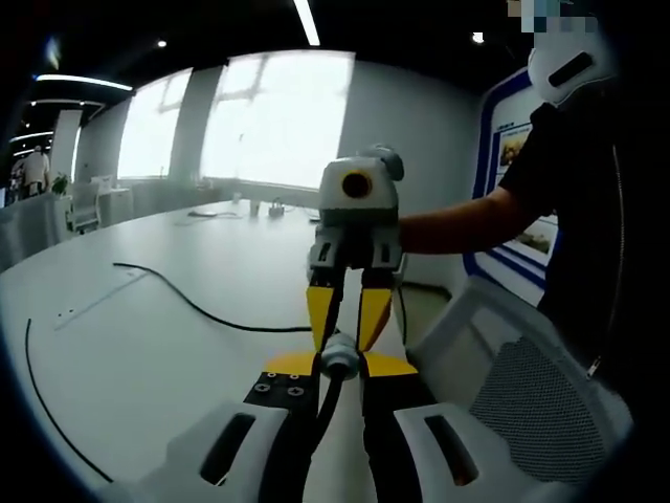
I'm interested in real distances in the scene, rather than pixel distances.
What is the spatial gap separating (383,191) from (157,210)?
3582mm

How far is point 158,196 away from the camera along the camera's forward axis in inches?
94.20

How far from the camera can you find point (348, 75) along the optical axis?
6.439ft

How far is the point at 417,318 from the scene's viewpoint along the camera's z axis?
6.431ft

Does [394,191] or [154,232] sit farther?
[154,232]

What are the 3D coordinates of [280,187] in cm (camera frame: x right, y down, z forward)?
(-66.2, -74.7, 237.2)

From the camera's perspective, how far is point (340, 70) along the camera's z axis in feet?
6.396

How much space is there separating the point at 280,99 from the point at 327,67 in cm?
69.0

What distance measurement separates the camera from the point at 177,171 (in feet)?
7.818

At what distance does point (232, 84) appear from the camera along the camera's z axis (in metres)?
2.053

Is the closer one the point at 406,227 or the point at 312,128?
the point at 406,227

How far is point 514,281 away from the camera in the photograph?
1281mm

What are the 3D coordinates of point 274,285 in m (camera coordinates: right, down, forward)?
(-0.144, 0.073, 0.483)

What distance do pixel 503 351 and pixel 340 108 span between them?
8.448 feet

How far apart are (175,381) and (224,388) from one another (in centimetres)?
6.7

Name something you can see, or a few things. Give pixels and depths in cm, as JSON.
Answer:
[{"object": "gland", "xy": [340, 359], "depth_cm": 11.2}]

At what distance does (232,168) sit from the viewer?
238.1 cm

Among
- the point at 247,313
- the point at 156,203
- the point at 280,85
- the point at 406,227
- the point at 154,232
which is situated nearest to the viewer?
the point at 406,227
